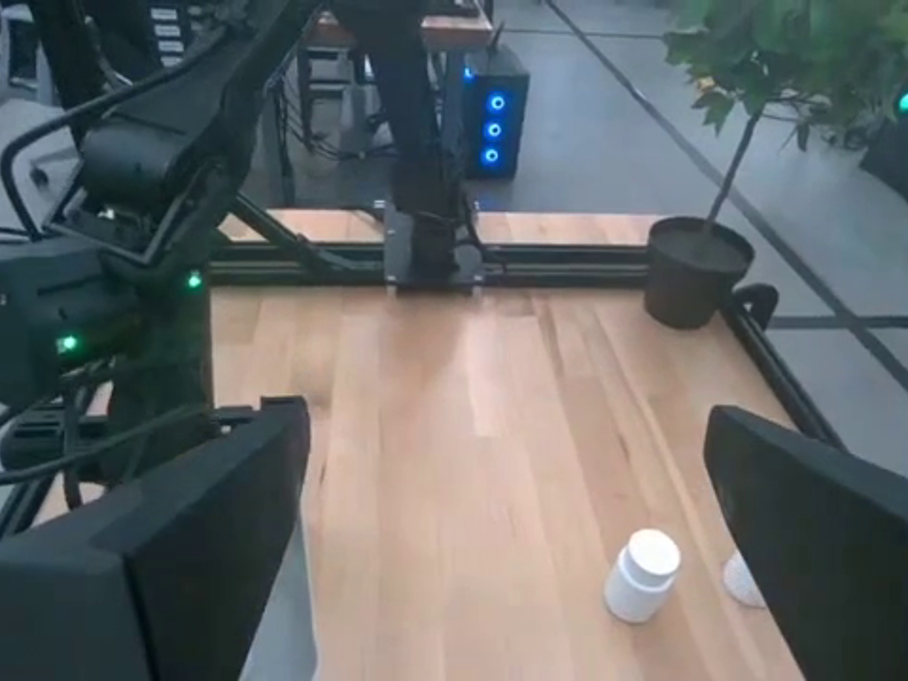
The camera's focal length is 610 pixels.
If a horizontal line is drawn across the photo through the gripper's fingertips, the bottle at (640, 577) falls below it.
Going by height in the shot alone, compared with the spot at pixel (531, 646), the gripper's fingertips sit higher.
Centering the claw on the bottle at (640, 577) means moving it 12.7 cm right and 25.9 cm down.
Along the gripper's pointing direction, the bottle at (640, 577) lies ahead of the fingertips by 25.0 cm.
